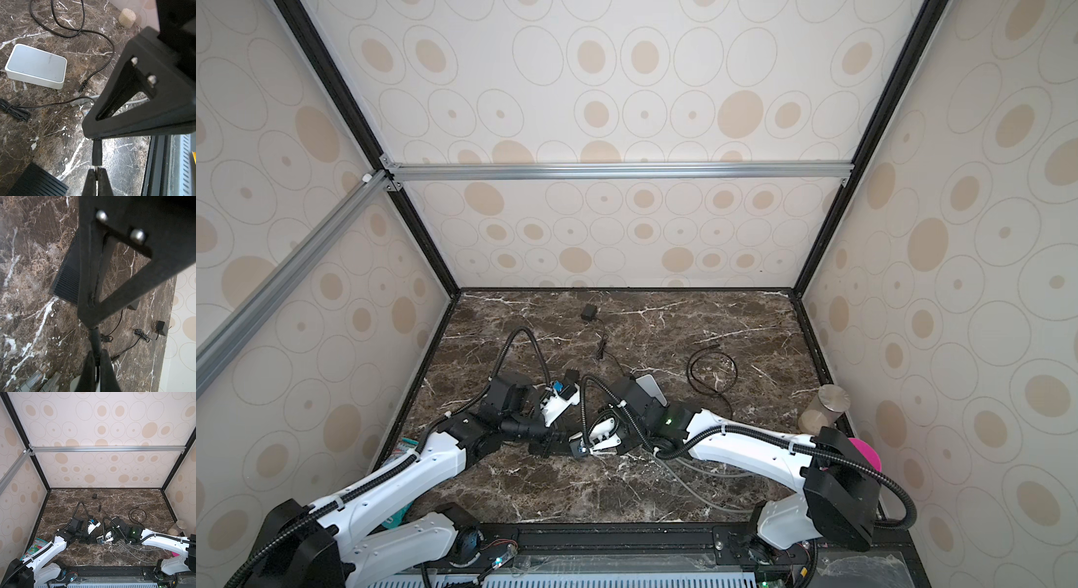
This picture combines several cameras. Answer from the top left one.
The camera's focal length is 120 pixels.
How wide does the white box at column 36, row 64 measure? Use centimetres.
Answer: Approx. 7.2 centimetres.
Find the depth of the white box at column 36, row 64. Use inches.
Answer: Approx. 9.4 inches.
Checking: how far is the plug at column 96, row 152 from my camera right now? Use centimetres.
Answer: Approx. 9.7 centimetres.
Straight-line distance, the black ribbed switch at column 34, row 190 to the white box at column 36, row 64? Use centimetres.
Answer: Approx. 20.2 centimetres.
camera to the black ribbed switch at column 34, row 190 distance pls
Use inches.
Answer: Approx. 6.2 inches.
